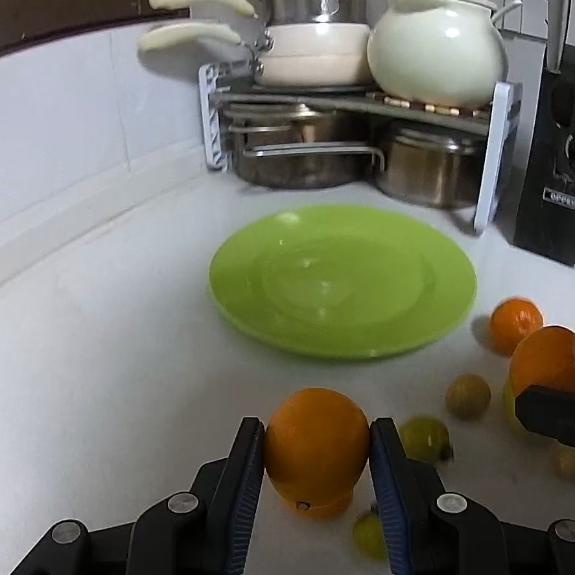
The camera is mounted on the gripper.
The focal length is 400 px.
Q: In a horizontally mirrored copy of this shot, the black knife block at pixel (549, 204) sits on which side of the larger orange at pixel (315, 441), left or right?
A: Left
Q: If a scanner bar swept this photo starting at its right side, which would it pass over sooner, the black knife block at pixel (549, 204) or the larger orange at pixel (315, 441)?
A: The black knife block
